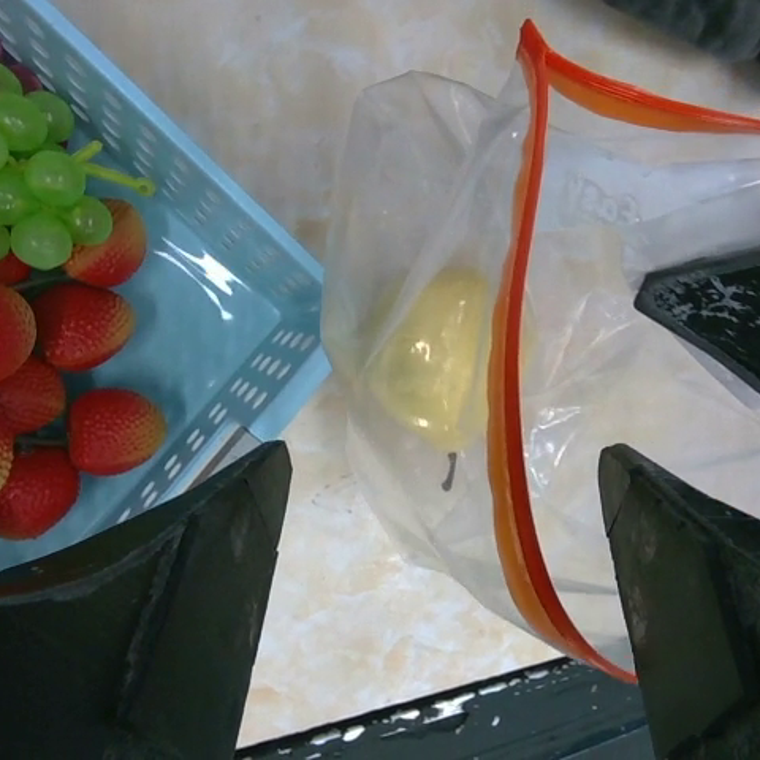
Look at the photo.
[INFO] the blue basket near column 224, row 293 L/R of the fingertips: left
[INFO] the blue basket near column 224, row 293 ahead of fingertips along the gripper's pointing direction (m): 0.140
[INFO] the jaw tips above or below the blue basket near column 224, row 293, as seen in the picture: below
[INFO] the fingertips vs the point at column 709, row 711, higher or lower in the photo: higher
